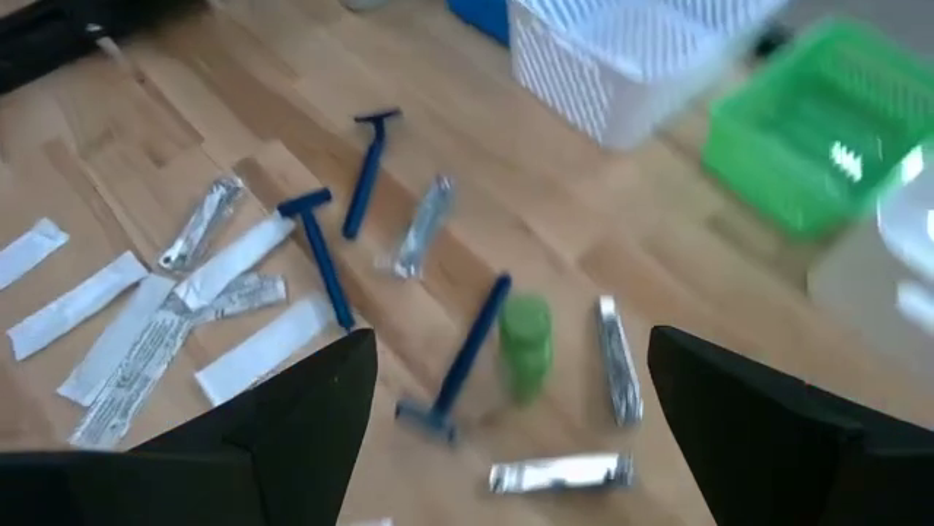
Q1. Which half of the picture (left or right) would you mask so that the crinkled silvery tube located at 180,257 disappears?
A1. left

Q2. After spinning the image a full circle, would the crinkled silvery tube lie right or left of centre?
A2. left

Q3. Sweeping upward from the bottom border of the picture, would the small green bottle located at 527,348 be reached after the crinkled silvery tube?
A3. no

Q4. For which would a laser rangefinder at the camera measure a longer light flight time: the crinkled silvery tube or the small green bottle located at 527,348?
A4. the crinkled silvery tube

